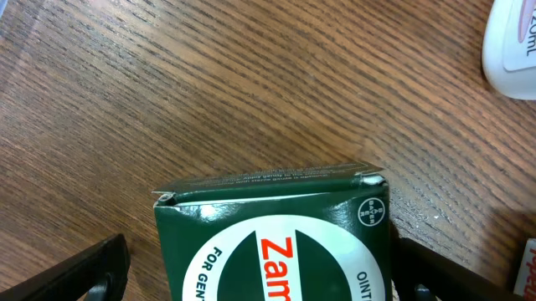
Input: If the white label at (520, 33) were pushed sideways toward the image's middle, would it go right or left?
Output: left
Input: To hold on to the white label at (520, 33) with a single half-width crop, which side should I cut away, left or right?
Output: left
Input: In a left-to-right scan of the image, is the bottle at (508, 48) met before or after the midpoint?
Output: after
